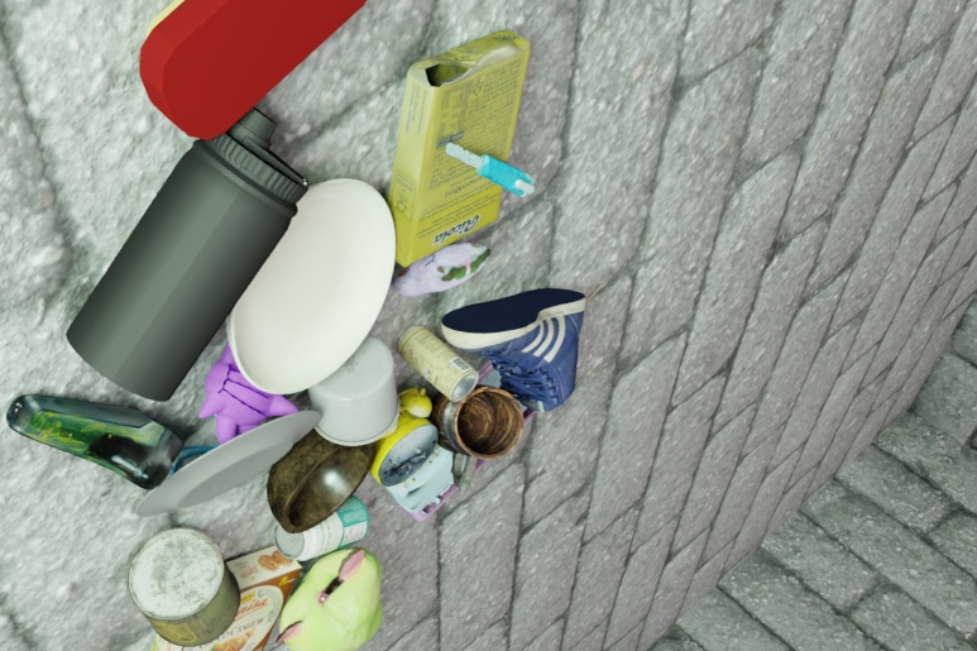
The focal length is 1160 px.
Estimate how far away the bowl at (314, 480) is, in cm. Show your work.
Edge pixels: (283, 529), (371, 443)
Physical size ~ 11.8 cm
Apparent size = sqrt((371 - 283)**2 + (529 - 443)**2) = 123 px
Depth = focal length * physical size / apparent size = 1160 * 11.8 / 123 = 111.3 cm
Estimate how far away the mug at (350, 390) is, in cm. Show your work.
Edge pixels: (368, 337), (368, 444)
Physical size ~ 9.7 cm
Apparent size = 444 - 337 = 107 px
Depth = focal length * physical size / apparent size = 1160 * 9.7 / 107 = 105.2 cm
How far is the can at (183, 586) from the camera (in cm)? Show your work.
Edge pixels: (181, 526), (181, 646)
Physical size ~ 11.0 cm
Apparent size = 646 - 526 = 120 px
Depth = focal length * physical size / apparent size = 1160 * 11.0 / 120 = 106.3 cm
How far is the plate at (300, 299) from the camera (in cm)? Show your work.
Edge pixels: (378, 191), (257, 388)
Physical size ~ 18.5 cm
Apparent size = sqrt((378 - 257)**2 + (388 - 191)**2) = 231 px
Depth = focal length * physical size / apparent size = 1160 * 18.5 / 231 = 92.9 cm
